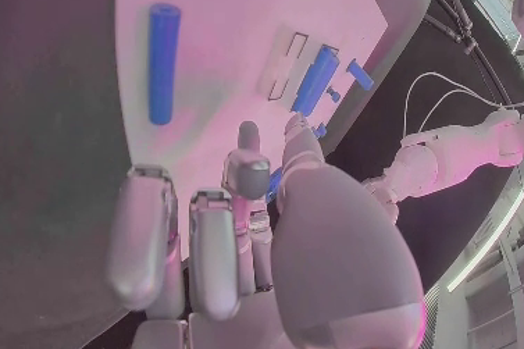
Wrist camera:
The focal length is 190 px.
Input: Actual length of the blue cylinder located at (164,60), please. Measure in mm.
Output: I'd say 50 millimetres.
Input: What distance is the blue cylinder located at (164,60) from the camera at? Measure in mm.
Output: The blue cylinder located at (164,60) sits about 69 millimetres away.
